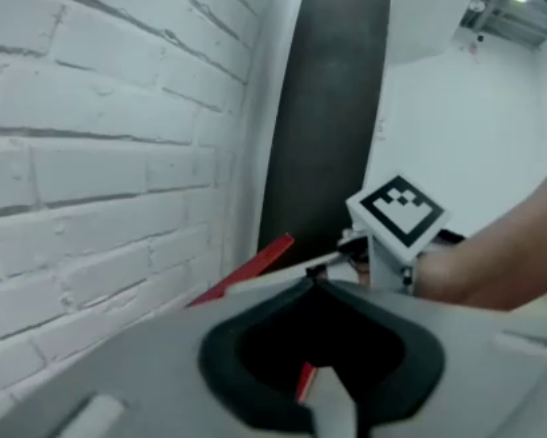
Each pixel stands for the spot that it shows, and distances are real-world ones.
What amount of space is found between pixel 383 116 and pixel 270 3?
3.208m

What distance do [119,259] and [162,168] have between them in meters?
0.128

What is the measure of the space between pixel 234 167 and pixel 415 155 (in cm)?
325.5

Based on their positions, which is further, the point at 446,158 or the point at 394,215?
the point at 446,158

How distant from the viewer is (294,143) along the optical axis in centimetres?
37.7

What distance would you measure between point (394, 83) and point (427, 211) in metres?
3.681

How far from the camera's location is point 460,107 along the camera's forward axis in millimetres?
2079

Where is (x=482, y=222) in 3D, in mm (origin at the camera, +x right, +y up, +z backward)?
(3269, -208, -2244)

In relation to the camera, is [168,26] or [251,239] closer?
[168,26]

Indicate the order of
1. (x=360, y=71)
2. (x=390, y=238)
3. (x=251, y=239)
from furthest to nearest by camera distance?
(x=251, y=239) → (x=360, y=71) → (x=390, y=238)

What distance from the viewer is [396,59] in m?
2.324

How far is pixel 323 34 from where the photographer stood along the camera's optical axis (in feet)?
0.967

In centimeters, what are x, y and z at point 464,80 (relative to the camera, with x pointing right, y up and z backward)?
(314.2, 217.4, -192.7)

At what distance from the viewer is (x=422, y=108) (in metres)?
2.358

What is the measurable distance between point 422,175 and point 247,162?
3.230 meters

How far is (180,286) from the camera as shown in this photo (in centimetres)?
34.1

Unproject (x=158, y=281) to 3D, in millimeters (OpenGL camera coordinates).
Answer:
(-176, -98, -294)

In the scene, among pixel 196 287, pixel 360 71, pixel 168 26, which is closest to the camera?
pixel 168 26

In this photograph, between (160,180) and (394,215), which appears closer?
(394,215)

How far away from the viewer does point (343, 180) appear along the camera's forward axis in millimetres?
351

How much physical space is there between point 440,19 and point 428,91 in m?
1.176

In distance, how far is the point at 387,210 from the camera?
14.2cm

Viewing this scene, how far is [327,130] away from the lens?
34.2cm
